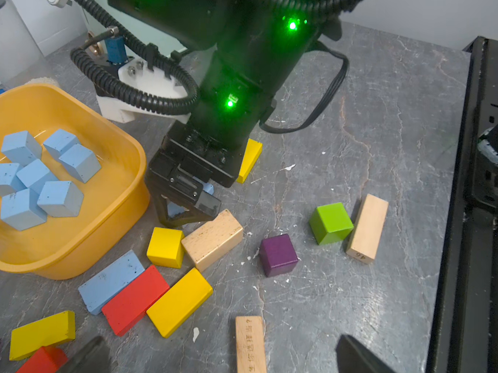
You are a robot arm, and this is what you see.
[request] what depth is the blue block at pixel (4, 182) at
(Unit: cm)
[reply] 28.5 centimeters
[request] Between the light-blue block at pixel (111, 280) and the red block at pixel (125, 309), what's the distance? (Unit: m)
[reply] 0.032 meters
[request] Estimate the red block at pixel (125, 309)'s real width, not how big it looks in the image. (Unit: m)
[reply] 0.031 meters
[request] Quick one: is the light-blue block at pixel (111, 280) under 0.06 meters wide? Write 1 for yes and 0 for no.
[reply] 1
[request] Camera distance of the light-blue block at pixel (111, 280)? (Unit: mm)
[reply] 244 millimeters
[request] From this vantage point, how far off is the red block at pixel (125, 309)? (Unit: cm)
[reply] 23.0 centimeters
